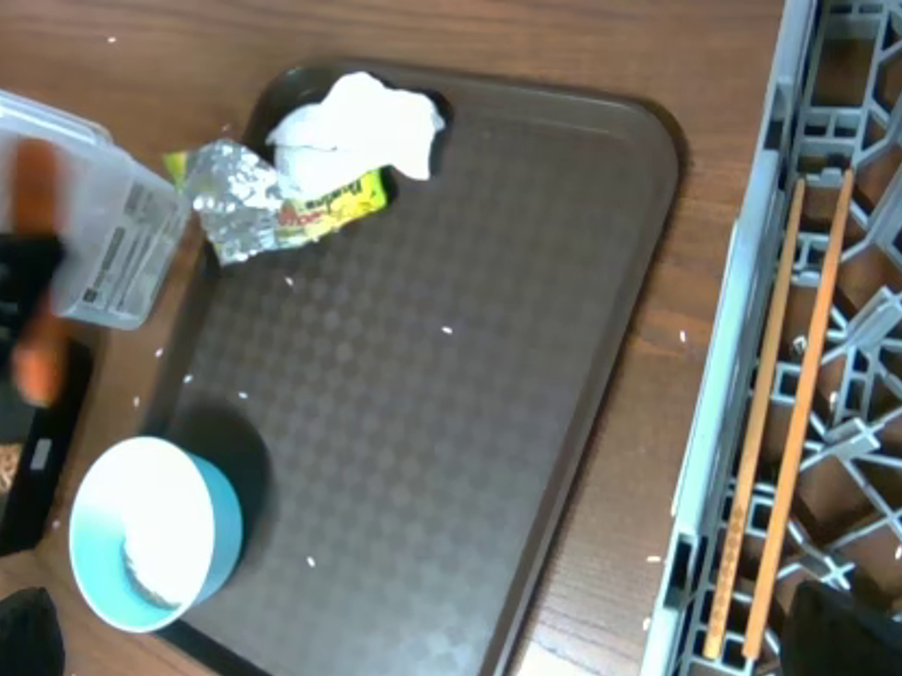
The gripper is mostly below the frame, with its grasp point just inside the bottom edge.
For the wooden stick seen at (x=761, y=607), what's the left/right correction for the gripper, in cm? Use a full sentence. With respect to the gripper tips, the lateral displacement of the wooden stick seen at (x=761, y=607) is 4.4 centimeters to the right.
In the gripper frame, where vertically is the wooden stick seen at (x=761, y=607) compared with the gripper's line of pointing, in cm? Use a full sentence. The end-effector-frame vertical offset from the gripper line to the wooden stick seen at (x=761, y=607) comes out to 0.6 centimeters up.
